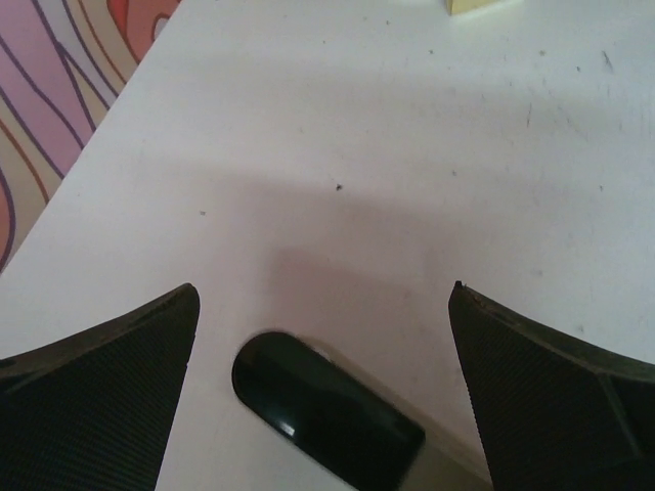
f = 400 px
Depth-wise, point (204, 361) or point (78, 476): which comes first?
point (78, 476)
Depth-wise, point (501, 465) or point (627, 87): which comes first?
point (501, 465)
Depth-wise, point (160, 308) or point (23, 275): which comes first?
point (160, 308)
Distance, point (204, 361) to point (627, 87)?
around 265mm
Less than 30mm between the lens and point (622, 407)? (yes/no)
no
